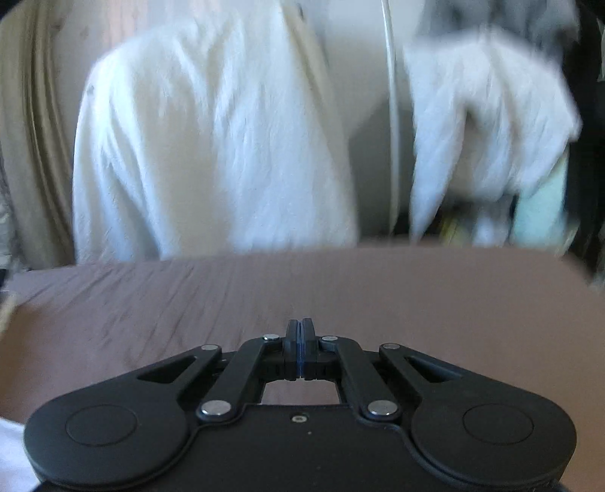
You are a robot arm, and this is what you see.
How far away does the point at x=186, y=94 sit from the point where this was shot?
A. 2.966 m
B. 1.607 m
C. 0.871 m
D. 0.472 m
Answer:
D.
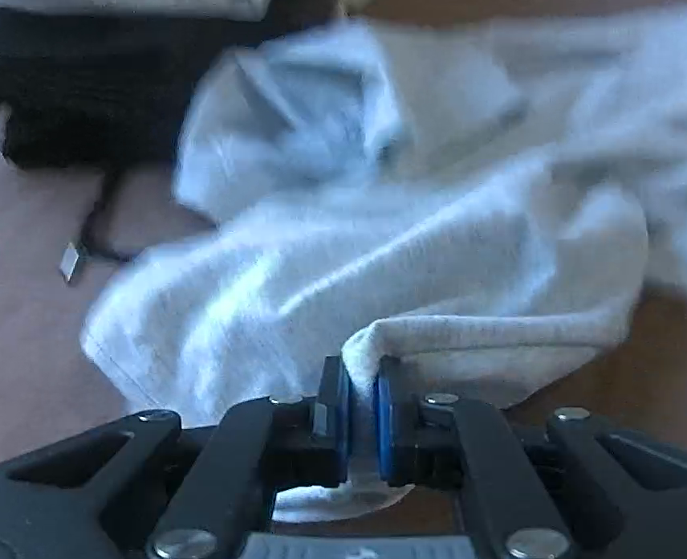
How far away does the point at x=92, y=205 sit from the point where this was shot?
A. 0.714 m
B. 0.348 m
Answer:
B.
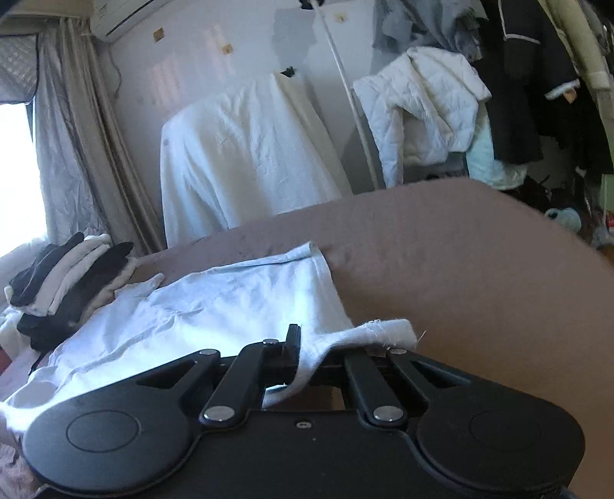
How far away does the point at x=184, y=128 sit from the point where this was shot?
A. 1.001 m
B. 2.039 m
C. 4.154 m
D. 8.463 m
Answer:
A.
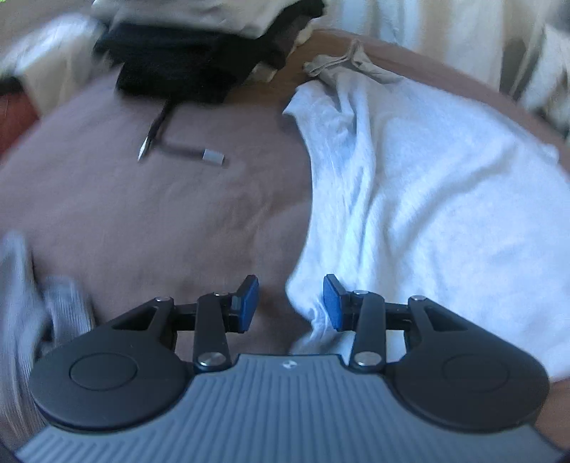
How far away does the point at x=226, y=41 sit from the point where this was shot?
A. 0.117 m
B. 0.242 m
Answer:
B.
